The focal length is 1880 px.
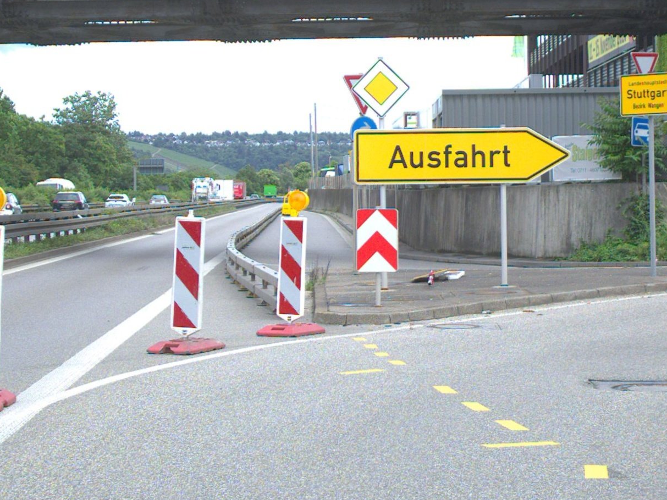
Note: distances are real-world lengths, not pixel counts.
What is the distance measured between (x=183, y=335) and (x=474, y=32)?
95.3ft

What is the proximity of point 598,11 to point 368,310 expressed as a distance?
2148 centimetres

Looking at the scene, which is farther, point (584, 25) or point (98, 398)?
point (584, 25)

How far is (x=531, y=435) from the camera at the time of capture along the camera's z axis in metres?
12.1

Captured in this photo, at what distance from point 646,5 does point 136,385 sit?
29451 mm

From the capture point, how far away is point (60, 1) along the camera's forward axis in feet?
142

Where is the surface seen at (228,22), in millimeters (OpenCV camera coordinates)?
(-2421, -5202, 43350)

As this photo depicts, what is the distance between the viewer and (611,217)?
40.5 meters

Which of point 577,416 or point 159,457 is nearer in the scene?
point 159,457

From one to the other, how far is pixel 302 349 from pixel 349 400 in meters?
4.22

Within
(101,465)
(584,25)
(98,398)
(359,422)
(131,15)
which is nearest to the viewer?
(101,465)

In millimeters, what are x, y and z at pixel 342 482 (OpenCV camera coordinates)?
(50, 1233, 10073)

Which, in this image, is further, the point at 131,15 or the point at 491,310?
the point at 131,15

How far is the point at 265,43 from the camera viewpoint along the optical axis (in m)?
48.8

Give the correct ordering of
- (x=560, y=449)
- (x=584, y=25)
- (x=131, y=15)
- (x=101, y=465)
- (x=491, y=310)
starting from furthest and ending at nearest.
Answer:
(x=584, y=25) → (x=131, y=15) → (x=491, y=310) → (x=560, y=449) → (x=101, y=465)

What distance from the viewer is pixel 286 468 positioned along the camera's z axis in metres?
10.6

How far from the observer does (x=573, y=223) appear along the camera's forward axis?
41.3 meters

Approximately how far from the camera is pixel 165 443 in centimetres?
1149

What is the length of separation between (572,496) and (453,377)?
244 inches

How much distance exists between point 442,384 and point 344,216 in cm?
507

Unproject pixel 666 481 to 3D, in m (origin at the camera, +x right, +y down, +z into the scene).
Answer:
(1.83, 1.26, 10.35)

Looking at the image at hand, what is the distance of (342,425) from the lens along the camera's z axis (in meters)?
12.5

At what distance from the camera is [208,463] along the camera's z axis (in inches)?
420
